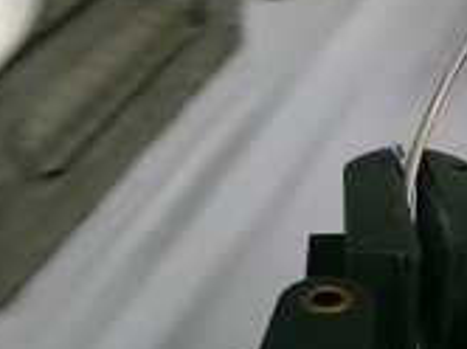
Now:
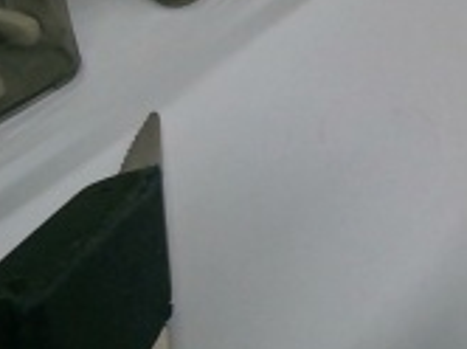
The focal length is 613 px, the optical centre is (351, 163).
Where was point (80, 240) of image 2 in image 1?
on the gripper
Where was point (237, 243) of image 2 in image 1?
out of view
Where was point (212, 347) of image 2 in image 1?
out of view
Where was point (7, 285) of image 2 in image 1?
on the gripper
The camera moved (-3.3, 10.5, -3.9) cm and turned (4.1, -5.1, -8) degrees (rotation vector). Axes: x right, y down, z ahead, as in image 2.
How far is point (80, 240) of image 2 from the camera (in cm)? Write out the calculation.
Match in image 1: it moves with the camera, so can't triangulate
Depth ≈ 7.4 cm
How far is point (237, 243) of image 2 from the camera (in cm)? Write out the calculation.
Match in image 1: out of view, so can't triangulate
Depth ≈ 17.4 cm
